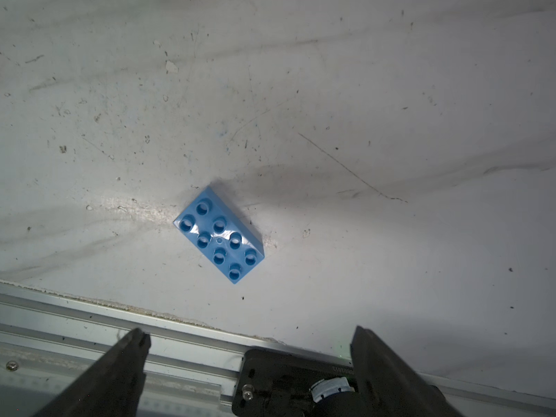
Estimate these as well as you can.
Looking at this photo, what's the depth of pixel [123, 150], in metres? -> 0.157 m
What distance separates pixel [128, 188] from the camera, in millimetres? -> 164 mm
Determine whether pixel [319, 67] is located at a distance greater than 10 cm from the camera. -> Yes
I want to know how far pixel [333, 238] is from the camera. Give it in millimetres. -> 193 mm
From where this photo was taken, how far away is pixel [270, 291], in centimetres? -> 19.8 cm
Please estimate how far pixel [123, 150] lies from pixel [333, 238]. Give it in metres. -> 0.170 m
